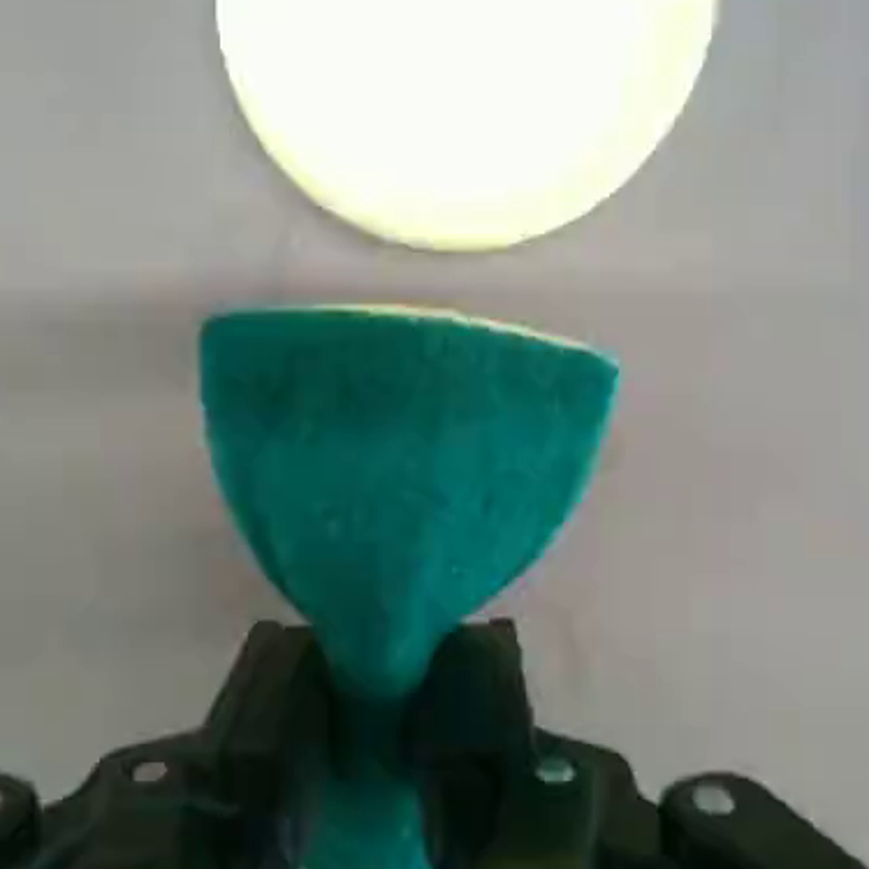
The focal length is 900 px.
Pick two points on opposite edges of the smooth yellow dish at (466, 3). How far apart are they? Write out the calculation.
Physical span ≈ 12.2 cm
Edge pixels: (221, 33), (710, 33)
Apparent span = 710 - 221 = 489 px
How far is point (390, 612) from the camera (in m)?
0.126
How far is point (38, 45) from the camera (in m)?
0.258
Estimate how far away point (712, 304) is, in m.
0.287
